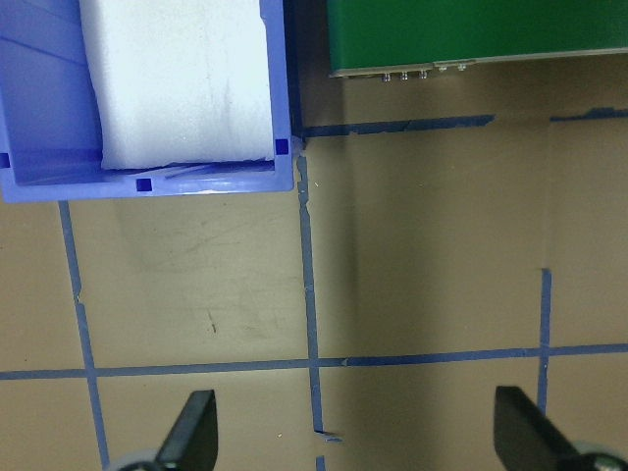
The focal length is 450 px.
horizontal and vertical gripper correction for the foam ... left by 13.3cm, then up by 17.8cm
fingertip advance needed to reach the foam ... 25.6cm
